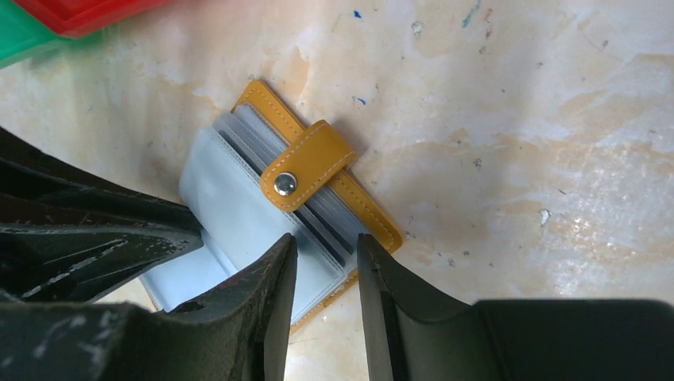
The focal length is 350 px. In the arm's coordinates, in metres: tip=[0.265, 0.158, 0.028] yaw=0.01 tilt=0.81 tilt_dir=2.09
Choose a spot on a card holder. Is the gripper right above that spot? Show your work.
Card holder: pixel (246, 150)
Where the gripper would land: (331, 238)
Offset right in the image ≈ -0.043 m
Offset up in the image ≈ 0.037 m
Image right, in the arm's axes = (cos(yaw), sin(yaw)) = (cos(0.01), sin(0.01)) = (1.000, 0.010)
Image up, in the arm's axes = (-sin(yaw), cos(yaw)) = (-0.010, 1.000)
Move = offset right × image right + offset up × image up = -0.043 × (1.000, 0.010) + 0.037 × (-0.010, 1.000) = (-0.043, 0.037) m
Target = tip + move = (0.265, 0.158) + (-0.043, 0.037) = (0.222, 0.195) m
Length of the move = √((-0.043)² + 0.037²) = 0.057 m
Lined up (within 0.02 m)? 0.057 ≥ 0.02, so no
